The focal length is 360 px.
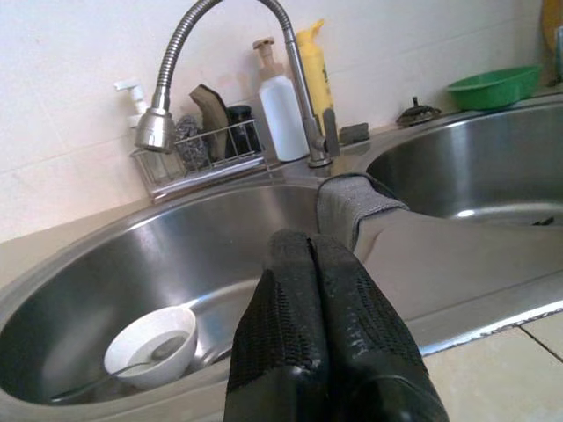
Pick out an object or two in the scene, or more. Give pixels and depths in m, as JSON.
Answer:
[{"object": "spoon", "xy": [165, 350], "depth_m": 0.450}]

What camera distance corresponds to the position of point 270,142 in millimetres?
593

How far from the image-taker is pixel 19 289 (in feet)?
1.28

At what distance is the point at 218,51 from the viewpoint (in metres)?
0.57

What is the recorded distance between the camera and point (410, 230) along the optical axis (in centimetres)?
28.6

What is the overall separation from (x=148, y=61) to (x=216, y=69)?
104 mm

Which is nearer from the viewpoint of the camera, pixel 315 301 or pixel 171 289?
pixel 315 301

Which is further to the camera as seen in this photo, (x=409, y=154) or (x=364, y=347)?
(x=409, y=154)

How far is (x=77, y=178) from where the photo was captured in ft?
1.92

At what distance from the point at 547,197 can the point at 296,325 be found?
24.08 inches

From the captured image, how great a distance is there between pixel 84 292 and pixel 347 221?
13.00 inches

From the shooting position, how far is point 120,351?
1.442ft

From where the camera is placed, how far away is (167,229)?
1.720ft

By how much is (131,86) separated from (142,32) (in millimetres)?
88

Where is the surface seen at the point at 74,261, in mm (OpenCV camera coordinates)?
(-260, 64, 444)

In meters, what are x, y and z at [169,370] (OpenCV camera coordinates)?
(-0.130, 0.182, 0.406)

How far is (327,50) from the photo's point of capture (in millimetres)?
588

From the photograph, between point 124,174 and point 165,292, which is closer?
point 165,292
